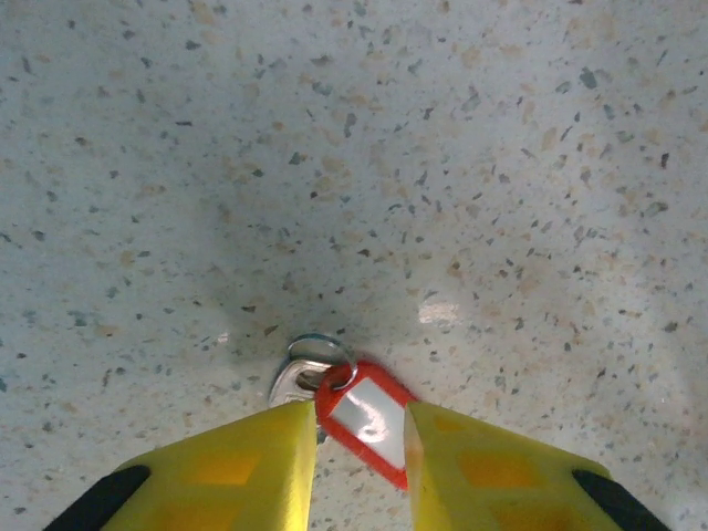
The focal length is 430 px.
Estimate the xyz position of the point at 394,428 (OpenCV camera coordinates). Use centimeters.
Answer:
(1.1, 4.6, 12.0)

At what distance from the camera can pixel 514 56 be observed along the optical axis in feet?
0.302

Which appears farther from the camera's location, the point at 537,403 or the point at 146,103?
the point at 537,403

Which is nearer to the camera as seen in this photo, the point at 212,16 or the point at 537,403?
the point at 212,16

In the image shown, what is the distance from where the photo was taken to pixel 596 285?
11.3cm

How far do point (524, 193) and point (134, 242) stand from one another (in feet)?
0.299

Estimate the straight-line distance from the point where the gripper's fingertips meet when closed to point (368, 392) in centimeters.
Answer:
2.2

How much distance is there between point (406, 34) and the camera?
0.088 metres

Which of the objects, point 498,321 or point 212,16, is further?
point 498,321

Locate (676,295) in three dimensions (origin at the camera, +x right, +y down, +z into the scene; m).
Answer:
(0.089, 0.009, 0.117)

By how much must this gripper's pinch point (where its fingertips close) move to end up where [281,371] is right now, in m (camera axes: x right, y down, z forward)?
(-0.020, -0.007, 0.018)

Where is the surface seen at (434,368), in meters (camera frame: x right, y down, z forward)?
(0.022, 0.028, 0.116)

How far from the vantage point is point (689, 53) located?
96 millimetres

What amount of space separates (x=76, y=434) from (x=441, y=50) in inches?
5.06

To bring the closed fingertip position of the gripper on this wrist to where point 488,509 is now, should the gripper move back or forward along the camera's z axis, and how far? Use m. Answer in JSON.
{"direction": "back", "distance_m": 0.038}

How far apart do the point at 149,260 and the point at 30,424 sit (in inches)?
2.19

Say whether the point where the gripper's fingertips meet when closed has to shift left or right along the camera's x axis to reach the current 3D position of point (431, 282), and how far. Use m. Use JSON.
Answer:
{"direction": "right", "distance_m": 0.018}

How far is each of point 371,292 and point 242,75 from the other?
0.056 m

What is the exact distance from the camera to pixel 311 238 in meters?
0.100

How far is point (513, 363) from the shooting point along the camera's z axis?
0.118 meters

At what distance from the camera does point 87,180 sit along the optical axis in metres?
0.091

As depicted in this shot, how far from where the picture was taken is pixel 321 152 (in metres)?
0.094

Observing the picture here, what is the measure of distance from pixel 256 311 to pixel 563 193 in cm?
8.0

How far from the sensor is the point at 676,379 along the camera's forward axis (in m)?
0.127
